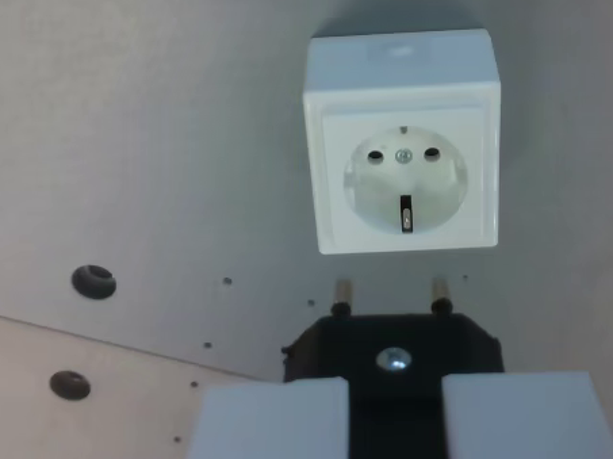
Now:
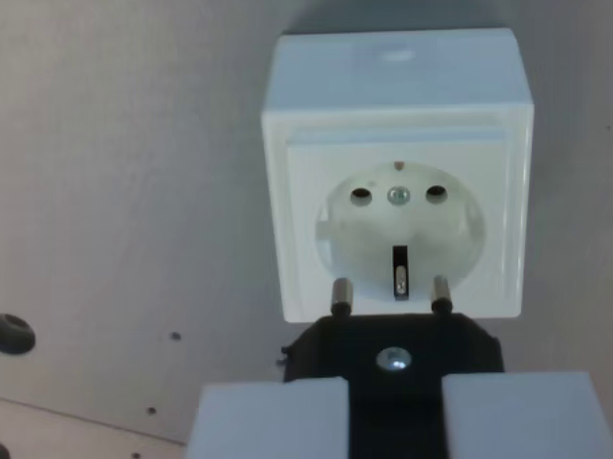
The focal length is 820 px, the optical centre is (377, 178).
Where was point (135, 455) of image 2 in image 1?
[194, 384]
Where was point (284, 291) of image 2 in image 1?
[319, 229]
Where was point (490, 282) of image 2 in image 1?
[474, 218]
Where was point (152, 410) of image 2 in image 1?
[208, 345]
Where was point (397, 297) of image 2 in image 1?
[403, 231]
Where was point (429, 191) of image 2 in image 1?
[426, 152]
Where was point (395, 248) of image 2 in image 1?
[402, 197]
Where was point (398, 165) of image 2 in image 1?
[403, 129]
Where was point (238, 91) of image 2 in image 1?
[278, 81]
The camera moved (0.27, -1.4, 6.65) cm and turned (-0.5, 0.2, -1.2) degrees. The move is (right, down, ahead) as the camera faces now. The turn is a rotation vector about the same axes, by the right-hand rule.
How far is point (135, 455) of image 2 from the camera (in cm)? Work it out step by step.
Match in image 1: (194, 384)
Lens distortion: small
Without the rotation = (194, 384) rotated by (0.5, -0.2, 1.2) degrees = (187, 373)
Shift in y = 373 - 455 = -82 px
Pixels from centre = 373 - 178 = 195 px
Depth = (focal length · move down - pixels from centre · move ahead) / shift = (820 · (-1.4) - 195 · 6.65) / (-82) = (-1148 - 1296.75) / (-82) = -2444.75 / (-82) = 29.8 cm
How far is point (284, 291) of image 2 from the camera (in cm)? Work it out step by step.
Match in image 1: (319, 229)
Lens distortion: small
Without the rotation = (319, 229) rotated by (0.5, -0.2, 1.2) degrees = (315, 221)
Shift in y = 221 - 291 = -70 px
Pixels from centre = 221 - 178 = 43 px
Depth = (focal length · move down - pixels from centre · move ahead) / shift = (820 · (-1.4) - 43 · 6.65) / (-70) = (-1148 - 285.95) / (-70) = -1433.95 / (-70) = 20.5 cm
